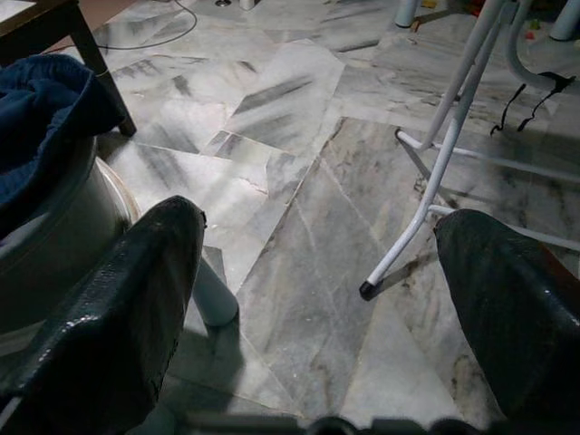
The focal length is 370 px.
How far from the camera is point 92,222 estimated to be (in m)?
0.342

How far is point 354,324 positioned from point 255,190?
0.455 metres

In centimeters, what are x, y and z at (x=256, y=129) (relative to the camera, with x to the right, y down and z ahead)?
(-11.3, -27.9, 119.7)

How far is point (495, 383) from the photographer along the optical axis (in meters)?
0.077

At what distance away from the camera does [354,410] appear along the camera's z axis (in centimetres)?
70.8

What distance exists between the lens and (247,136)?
1176mm

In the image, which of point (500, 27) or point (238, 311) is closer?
point (500, 27)

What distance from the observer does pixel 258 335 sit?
797 mm

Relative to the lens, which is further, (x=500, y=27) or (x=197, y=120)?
(x=197, y=120)

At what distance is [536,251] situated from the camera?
0.234ft

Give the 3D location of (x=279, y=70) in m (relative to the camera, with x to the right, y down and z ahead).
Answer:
(-0.042, -0.556, 1.408)

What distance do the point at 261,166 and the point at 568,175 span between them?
0.790 meters

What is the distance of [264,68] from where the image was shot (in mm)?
1419

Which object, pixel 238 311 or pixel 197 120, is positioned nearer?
pixel 238 311

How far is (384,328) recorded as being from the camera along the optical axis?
800mm

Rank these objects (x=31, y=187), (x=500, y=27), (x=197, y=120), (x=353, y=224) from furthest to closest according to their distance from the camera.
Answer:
(x=197, y=120)
(x=353, y=224)
(x=500, y=27)
(x=31, y=187)

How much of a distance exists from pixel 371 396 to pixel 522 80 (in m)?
0.676

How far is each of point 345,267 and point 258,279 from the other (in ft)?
0.693

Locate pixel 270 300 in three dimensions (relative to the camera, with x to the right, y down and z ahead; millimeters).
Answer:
(-46, 198, 844)

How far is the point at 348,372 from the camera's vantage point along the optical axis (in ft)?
2.452

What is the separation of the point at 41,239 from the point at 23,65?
180mm

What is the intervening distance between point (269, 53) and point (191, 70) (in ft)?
1.049

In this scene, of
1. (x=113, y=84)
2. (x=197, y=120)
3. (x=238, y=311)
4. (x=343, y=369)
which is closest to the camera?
(x=343, y=369)
